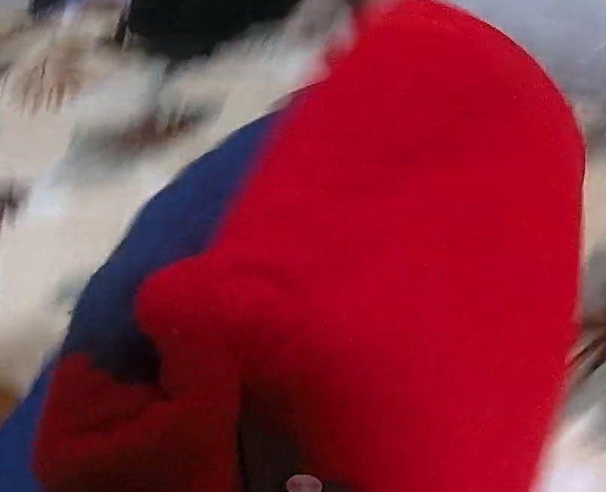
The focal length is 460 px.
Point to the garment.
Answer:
(381,226)

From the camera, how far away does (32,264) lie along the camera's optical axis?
0.897 feet

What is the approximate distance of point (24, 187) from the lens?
13.39 inches

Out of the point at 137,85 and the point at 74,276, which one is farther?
the point at 137,85

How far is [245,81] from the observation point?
42.5cm

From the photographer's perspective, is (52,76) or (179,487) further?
(52,76)

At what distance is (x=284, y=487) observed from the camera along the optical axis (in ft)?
0.249

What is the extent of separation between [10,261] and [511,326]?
1.001 feet

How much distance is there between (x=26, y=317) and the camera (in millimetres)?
242

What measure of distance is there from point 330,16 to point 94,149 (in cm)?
32.8

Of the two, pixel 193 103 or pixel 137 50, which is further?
pixel 137 50

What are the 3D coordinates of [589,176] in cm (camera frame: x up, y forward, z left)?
(5.6, 31.2, -23.0)

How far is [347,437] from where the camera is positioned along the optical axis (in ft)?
0.325

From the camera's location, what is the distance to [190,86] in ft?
1.418

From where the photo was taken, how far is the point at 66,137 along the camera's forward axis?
0.397 meters

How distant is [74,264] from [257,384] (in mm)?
222

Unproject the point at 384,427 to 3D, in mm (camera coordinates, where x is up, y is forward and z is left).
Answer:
(-42, 102, -21)

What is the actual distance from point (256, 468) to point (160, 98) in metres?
0.414
